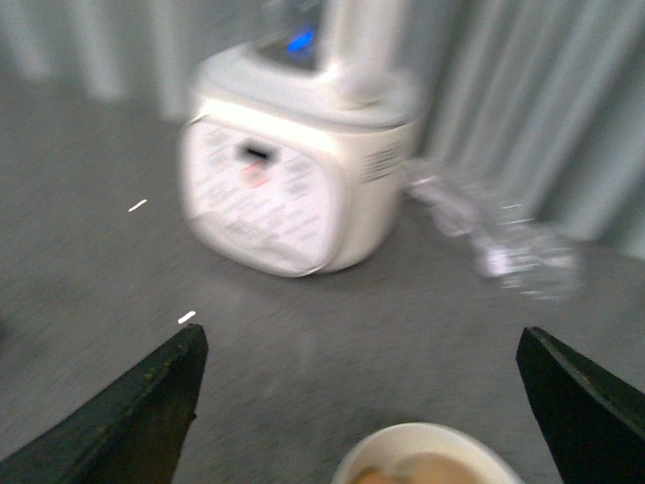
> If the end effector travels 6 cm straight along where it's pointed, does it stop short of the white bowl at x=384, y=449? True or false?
True.
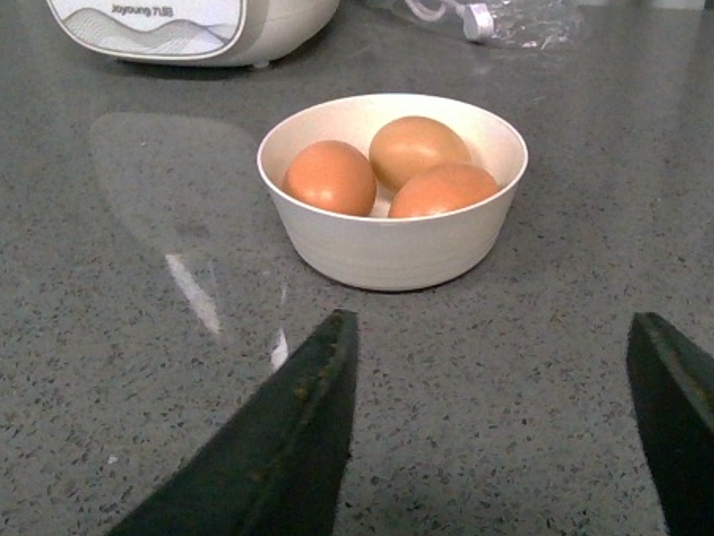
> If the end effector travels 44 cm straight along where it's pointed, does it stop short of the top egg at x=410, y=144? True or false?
False.
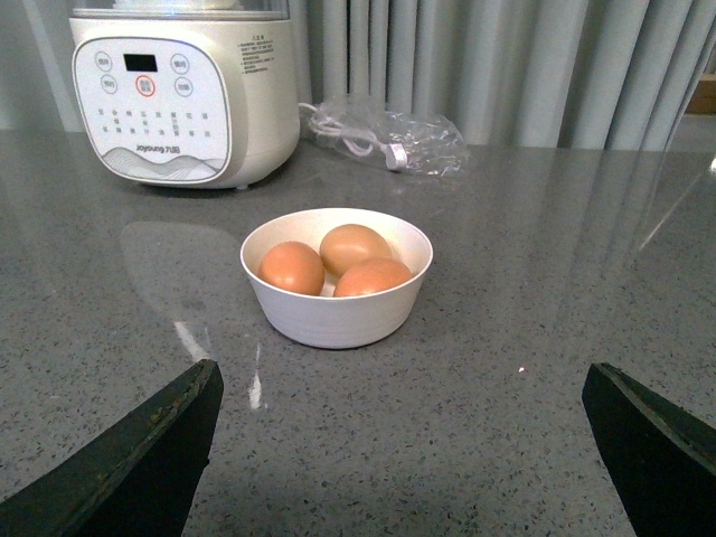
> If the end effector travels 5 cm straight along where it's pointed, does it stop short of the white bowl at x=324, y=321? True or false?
True.
